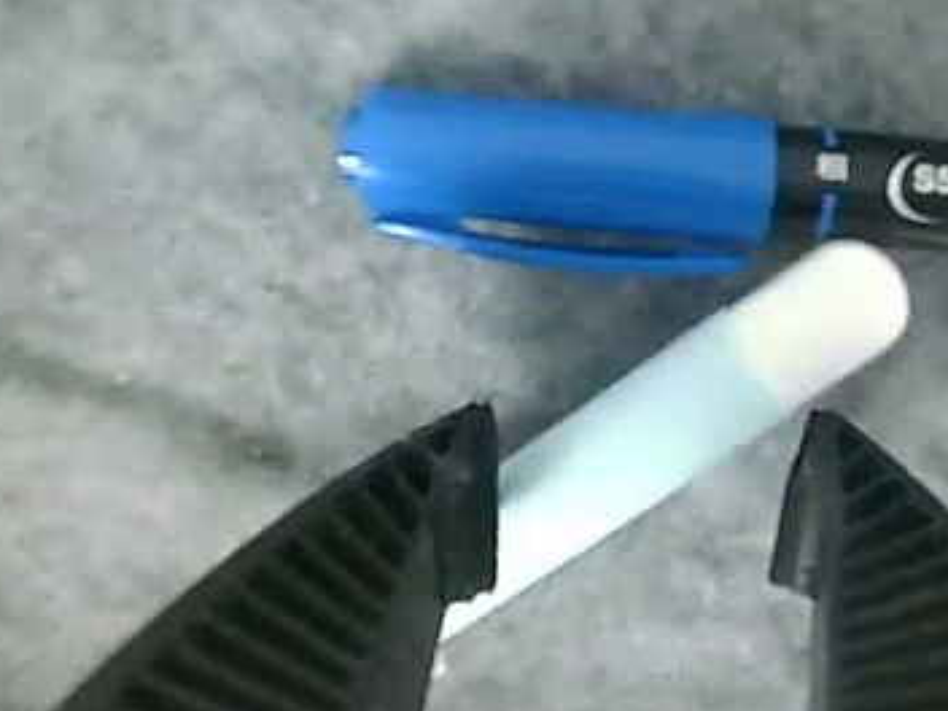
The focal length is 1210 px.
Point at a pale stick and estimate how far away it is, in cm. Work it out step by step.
Position in the image: (739, 373)
Opposite edges: (500, 529), (898, 272)
Apparent span = √((898 - 500)² + (529 - 272)²) = 474 px
Actual span ≈ 5.1 cm
Depth = focal length × actual span / apparent span = 1210 × 5.1 / 474 = 13.0 cm
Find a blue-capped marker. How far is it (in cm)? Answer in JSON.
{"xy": [591, 176], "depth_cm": 11.9}
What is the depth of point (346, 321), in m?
0.13
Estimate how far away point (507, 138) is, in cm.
11.8
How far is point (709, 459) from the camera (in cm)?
12.6
